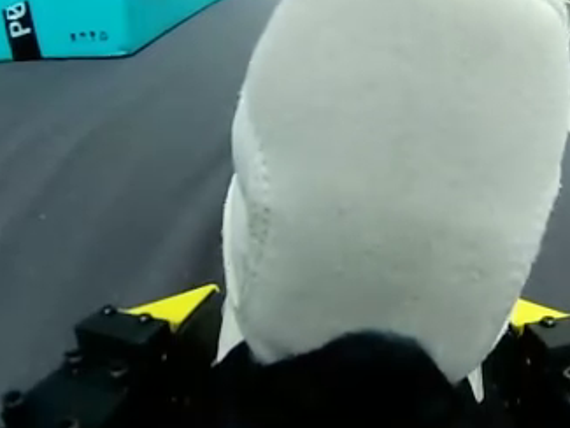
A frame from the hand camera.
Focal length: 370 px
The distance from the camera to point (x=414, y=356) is 6 cm.
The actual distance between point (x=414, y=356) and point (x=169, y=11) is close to 42 cm.
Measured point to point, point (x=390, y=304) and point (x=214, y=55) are 31 cm apart.
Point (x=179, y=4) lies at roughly 38 cm from the camera.
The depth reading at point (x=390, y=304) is 6 cm.
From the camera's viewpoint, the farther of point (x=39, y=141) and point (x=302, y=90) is point (x=39, y=141).
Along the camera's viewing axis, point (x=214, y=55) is 32 cm out.
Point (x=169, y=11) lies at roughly 36 cm from the camera.
